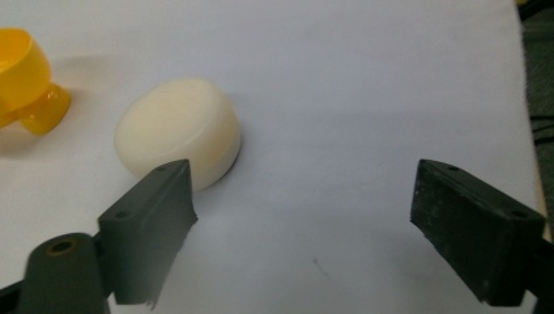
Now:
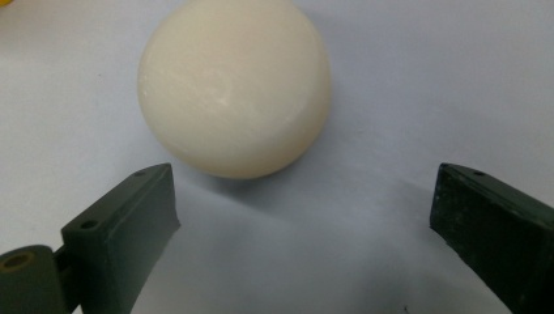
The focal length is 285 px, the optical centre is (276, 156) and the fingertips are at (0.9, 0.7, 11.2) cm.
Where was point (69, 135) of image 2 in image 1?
[71, 199]
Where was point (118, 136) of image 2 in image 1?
[105, 193]
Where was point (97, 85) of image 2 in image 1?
[96, 164]
